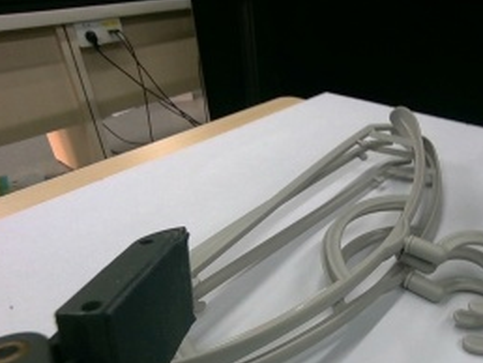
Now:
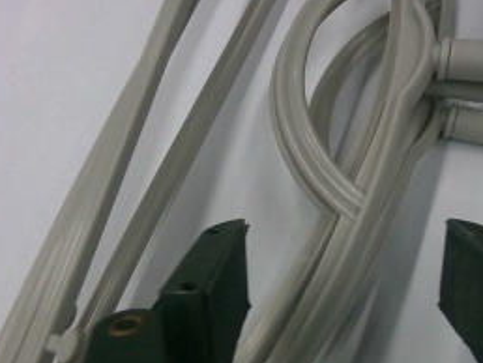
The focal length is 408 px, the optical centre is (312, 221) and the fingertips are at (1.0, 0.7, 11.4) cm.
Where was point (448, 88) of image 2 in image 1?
[409, 260]
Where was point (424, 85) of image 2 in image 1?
[396, 248]
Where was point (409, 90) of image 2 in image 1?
[388, 248]
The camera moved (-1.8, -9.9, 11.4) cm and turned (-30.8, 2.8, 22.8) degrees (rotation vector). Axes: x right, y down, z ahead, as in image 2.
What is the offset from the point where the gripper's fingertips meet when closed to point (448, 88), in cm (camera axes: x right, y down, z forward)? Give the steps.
Same point in image 1: (409, 260)
Lens distortion: small
With the camera's turn undone = (409, 260) rotated by (30.8, -2.8, -22.8) degrees = (360, -9)
Parallax in y = -9 - 88 = -97 px
Pixels from centre = -9 - 221 = -230 px
Depth = (focal length * move down - pixels from centre * move ahead) / parallax = (408 * (-9.9) - (-230) * 11.4) / (-97) = (-4039.2 - (-2622)) / (-97) = -1417.2 / (-97) = 14.6 cm
Right of the camera = (x - centre x) * depth / focal length = (448 - 312) * 14.6 / 408 = 4.9 cm
Down from the camera = (y - centre y) * depth / focal length = (88 - 221) * 14.6 / 408 = -4.8 cm
Offset = (right, down, depth) - fingertips = (4.9, -4.8, 14.6) - (1.0, 0.7, 11.4) = (3.9, -5.5, 3.2) cm
Between the fingers? no
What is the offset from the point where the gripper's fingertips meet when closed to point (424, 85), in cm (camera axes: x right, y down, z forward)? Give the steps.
Same point in image 1: (396, 248)
Lens distortion: small
With the camera's turn undone = (396, 248) rotated by (30.8, -2.8, -22.8) degrees = (342, -18)
Parallax in y = -18 - 85 = -103 px
Pixels from centre = -18 - 221 = -239 px
Depth = (focal length * move down - pixels from centre * move ahead) / parallax = (408 * (-9.9) - (-239) * 11.4) / (-103) = (-4039.2 - (-2724.6)) / (-103) = -1314.6 / (-103) = 12.8 cm
Right of the camera = (x - centre x) * depth / focal length = (424 - 312) * 12.8 / 408 = 3.5 cm
Down from the camera = (y - centre y) * depth / focal length = (85 - 221) * 12.8 / 408 = -4.3 cm
Offset = (right, down, depth) - fingertips = (3.5, -4.3, 12.8) - (1.0, 0.7, 11.4) = (2.5, -5.0, 1.4) cm
Between the fingers? no
